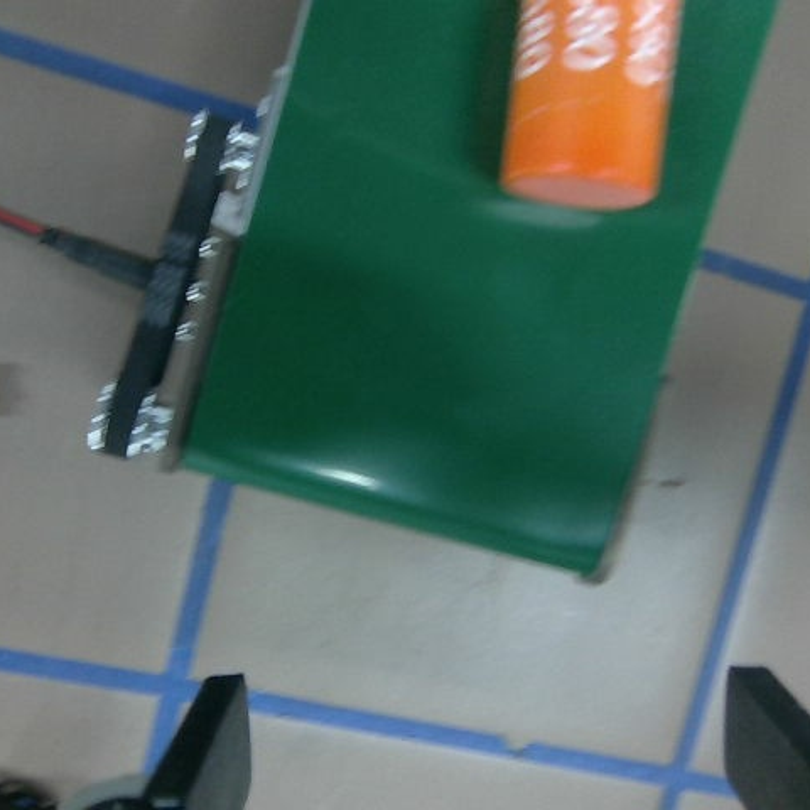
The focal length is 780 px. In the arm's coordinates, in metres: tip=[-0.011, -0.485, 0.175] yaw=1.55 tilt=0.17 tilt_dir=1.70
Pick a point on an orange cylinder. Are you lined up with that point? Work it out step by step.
Orange cylinder: at (593, 63)
Where the gripper would land: (382, 504)
Error right in the picture ≈ 0.054 m
Error up in the picture ≈ 0.152 m
Picture right, in the arm's axes = (cos(yaw), sin(yaw)) = (cos(1.55), sin(1.55)) = (0.021, 1.000)
Picture up, in the arm's axes = (-sin(yaw), cos(yaw)) = (-1.000, 0.021)
Move = error right × picture right + error up × picture up = 0.054 × (0.021, 1.000) + 0.152 × (-1.000, 0.021) = (-0.151, 0.057) m
New position = tip + move = (-0.011, -0.485) + (-0.151, 0.057) = (-0.162, -0.428) m
Length of the move = √((-0.151)² + 0.057²) = 0.161 m
Lined up (within 0.02 m)? 0.161 ≥ 0.02, so no
